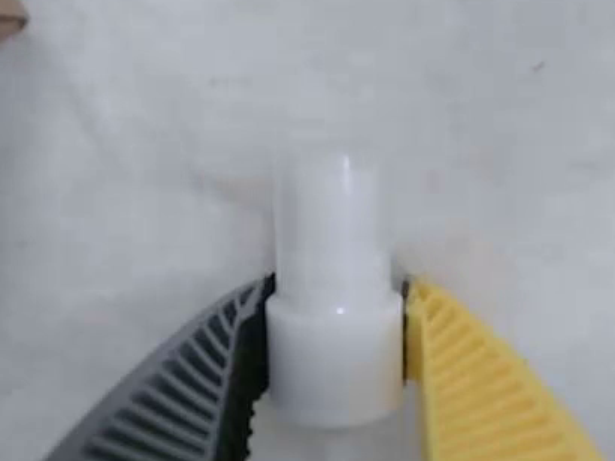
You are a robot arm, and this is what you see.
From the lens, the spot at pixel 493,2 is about 13.3cm away.
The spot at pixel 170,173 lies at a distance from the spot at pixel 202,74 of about 2.3cm.
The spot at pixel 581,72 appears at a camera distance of 13.5cm.
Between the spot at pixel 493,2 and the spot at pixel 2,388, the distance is 14.0cm.
